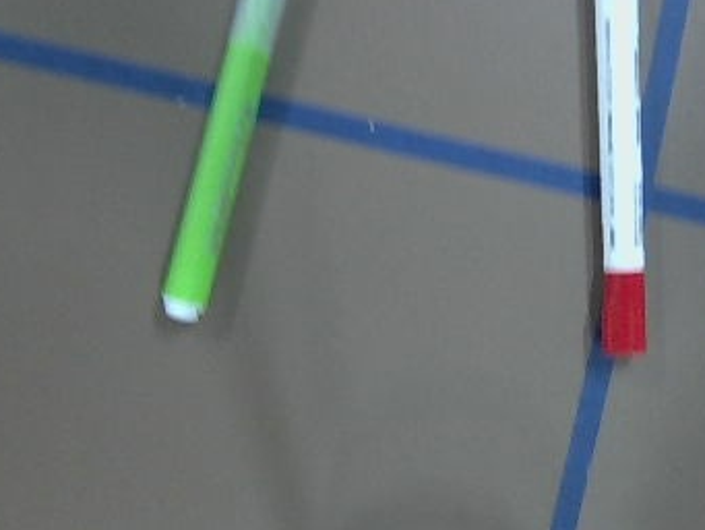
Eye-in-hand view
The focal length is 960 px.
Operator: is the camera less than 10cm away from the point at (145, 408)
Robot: No.
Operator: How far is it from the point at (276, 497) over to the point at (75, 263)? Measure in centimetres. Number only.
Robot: 11.4
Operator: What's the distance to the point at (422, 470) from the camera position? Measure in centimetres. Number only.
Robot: 35.9
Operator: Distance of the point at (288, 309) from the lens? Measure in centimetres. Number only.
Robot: 36.2
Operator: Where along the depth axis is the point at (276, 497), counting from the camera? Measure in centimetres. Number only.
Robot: 36.1
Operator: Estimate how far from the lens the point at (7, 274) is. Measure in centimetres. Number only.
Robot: 36.4
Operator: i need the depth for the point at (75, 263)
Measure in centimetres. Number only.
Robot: 36.4
